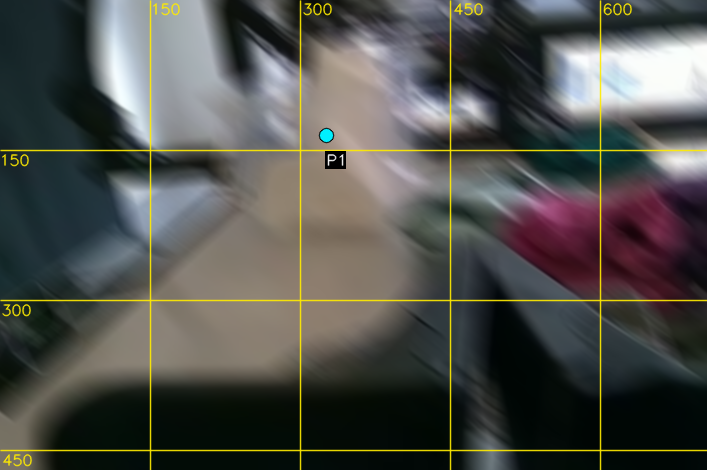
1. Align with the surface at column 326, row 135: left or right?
left
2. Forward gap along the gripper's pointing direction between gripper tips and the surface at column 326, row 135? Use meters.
around 0.410 metres
